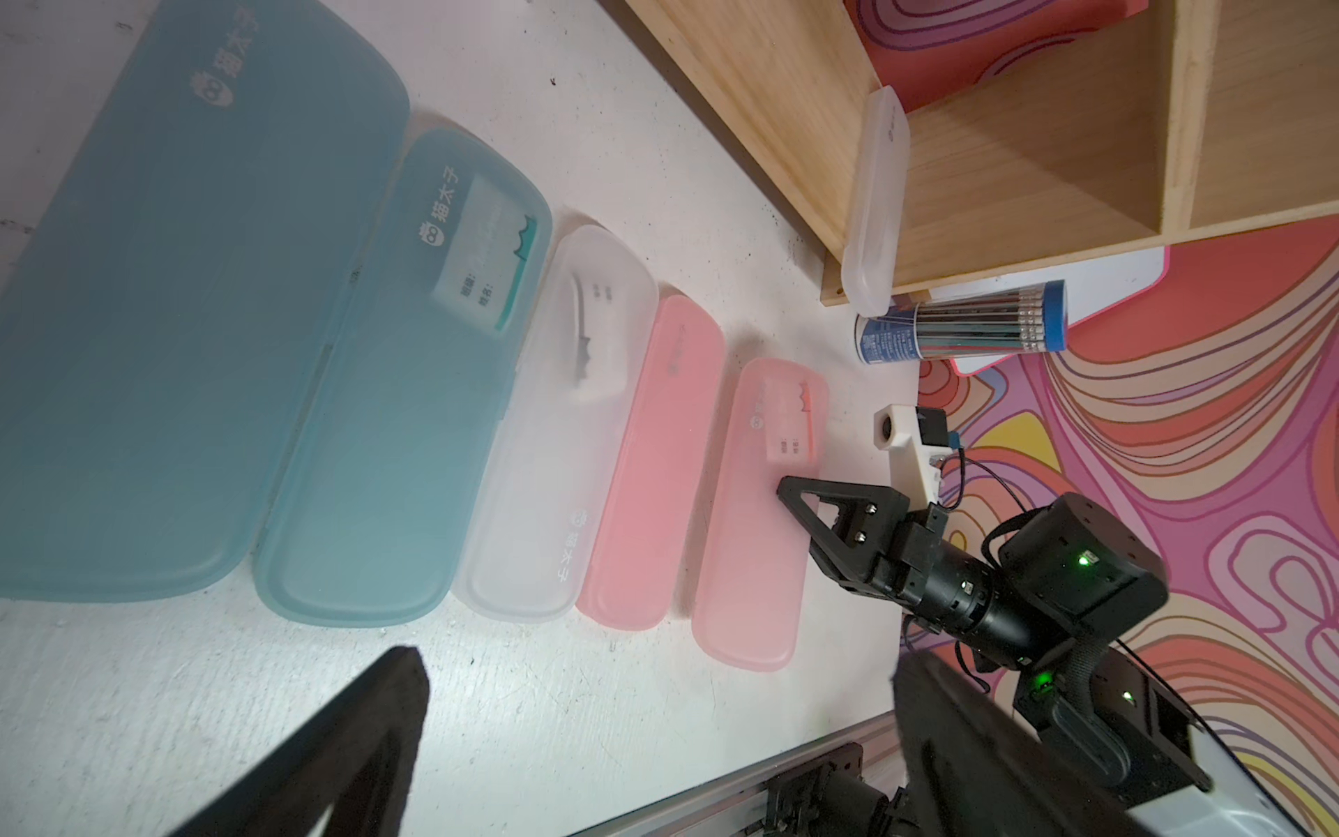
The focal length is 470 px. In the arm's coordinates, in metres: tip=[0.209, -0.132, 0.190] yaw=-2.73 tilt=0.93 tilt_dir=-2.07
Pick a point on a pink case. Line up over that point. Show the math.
Pink case: pixel (657, 472)
Going straight down, the gripper lands at: (407, 548)
Error right in the picture: about 0.158 m
Error up in the picture: about 0.022 m
Picture right, in the arm's axes = (cos(yaw), sin(yaw)) = (cos(-2.73), sin(-2.73)) = (-0.916, -0.400)
Picture up, in the arm's axes = (-sin(yaw), cos(yaw)) = (0.400, -0.916)
Move = error right * picture right + error up * picture up = 0.158 * (-0.916, -0.400) + 0.022 * (0.400, -0.916) = (-0.136, -0.083) m
New position = tip + move = (0.209, -0.132) + (-0.136, -0.083) = (0.073, -0.215) m
Distance to move = sqrt((-0.136)^2 + (-0.083)^2) = 0.159 m
Lined up to begin with (within 0.02 m)? 0.159 >= 0.02, so no
